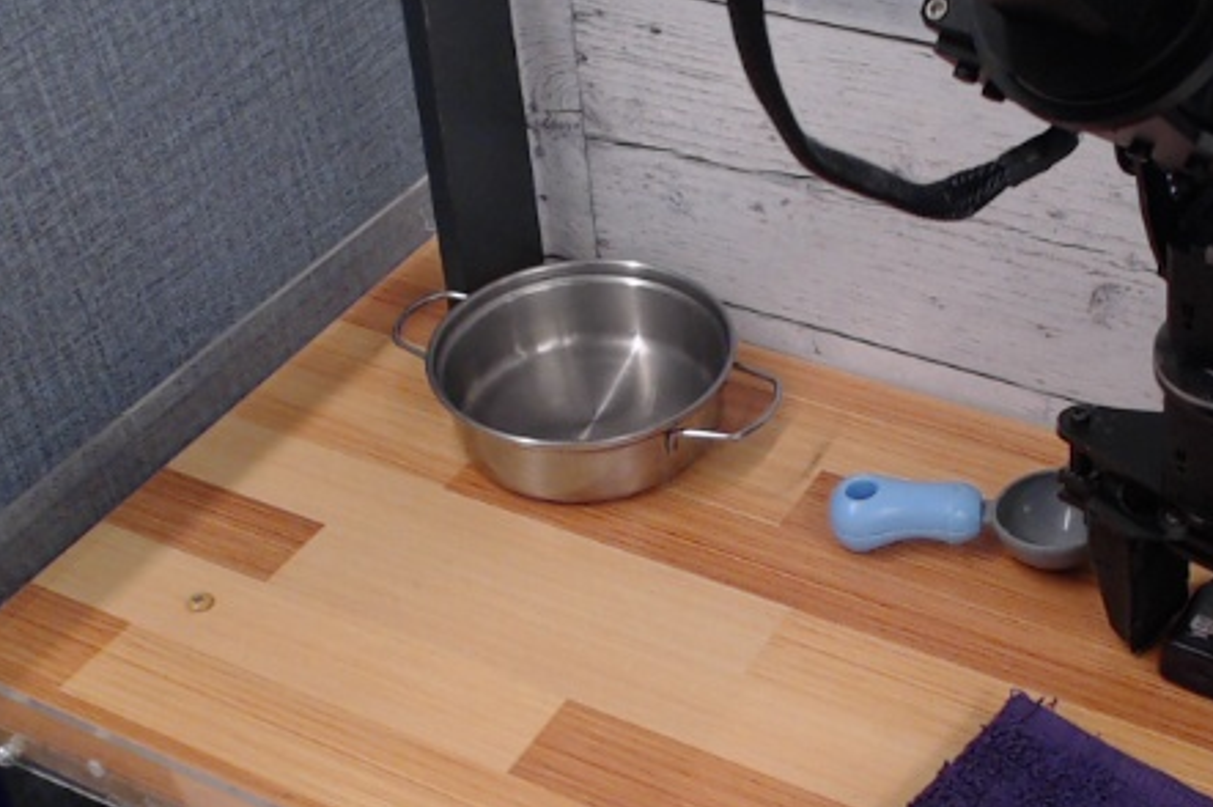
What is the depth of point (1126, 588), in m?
0.450
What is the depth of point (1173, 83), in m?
0.270
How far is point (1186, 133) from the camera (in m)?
0.294
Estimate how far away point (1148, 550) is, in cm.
43.9
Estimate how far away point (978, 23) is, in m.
0.292
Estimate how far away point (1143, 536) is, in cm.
43.7
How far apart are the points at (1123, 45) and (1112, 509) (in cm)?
19.5
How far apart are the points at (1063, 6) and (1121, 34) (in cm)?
1.6
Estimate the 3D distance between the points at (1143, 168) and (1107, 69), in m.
0.089
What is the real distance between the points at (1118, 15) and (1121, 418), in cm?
19.6
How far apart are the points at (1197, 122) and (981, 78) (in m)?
0.040
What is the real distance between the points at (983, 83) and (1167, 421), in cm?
11.6
